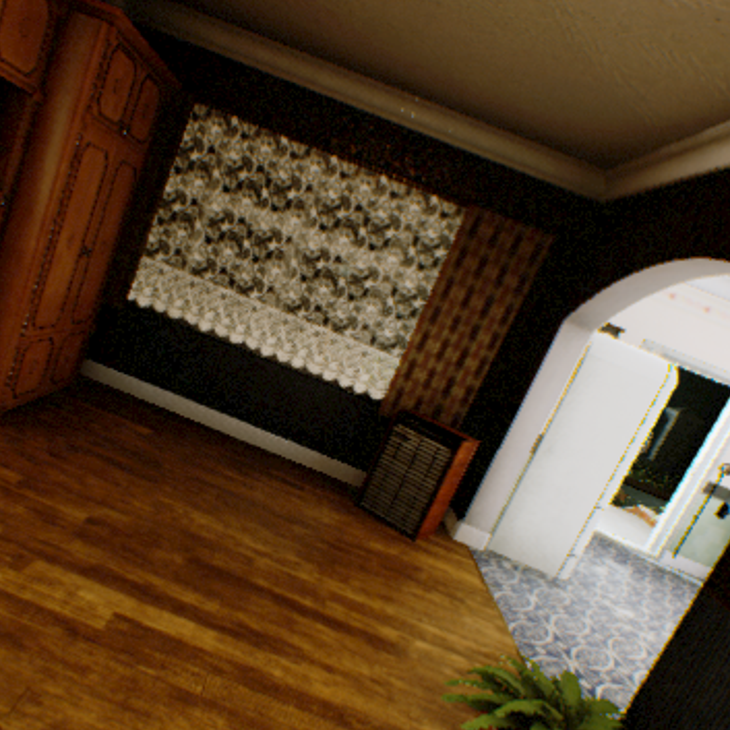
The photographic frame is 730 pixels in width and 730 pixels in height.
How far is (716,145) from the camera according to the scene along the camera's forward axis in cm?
424

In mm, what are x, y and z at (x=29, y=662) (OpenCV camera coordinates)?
(-1224, 1091, 2162)

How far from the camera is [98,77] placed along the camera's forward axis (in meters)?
3.83

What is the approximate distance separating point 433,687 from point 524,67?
3565 millimetres

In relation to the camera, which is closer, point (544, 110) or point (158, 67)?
point (158, 67)

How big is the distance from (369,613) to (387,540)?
1.33 metres

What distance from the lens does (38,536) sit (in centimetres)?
297

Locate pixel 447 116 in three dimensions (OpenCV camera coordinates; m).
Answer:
(0.60, -1.95, 5.70)

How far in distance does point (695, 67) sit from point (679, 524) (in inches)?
244

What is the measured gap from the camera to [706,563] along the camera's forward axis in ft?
27.9

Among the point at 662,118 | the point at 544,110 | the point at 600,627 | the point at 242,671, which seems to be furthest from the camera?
the point at 600,627

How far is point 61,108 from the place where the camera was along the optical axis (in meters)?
3.80

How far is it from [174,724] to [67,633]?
59 centimetres

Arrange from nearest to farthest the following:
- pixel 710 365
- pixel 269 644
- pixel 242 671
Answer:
pixel 242 671 < pixel 269 644 < pixel 710 365

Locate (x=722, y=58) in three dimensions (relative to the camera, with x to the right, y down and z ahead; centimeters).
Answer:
(157, -136, 347)

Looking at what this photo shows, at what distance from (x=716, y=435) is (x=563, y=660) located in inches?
195

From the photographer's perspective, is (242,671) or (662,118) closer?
(242,671)

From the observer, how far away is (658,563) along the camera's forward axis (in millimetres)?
8377

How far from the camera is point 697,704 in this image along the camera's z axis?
8.12 ft

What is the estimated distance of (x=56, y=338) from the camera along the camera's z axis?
457 centimetres

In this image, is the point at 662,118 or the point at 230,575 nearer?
the point at 230,575

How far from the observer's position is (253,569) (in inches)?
144

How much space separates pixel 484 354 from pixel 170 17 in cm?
382
